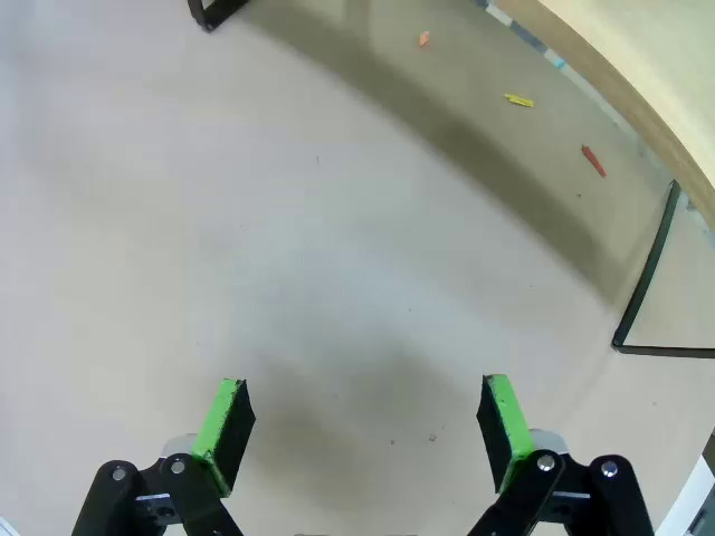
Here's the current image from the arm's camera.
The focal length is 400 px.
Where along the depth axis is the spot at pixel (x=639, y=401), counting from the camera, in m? 0.267 m
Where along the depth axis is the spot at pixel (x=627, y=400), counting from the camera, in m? 0.266 m
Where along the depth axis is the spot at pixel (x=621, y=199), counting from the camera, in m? 0.280 m
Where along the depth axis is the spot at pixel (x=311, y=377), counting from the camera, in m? 0.240 m
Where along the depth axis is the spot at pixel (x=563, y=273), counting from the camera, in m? 0.267 m
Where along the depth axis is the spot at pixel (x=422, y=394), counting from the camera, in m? 0.247 m
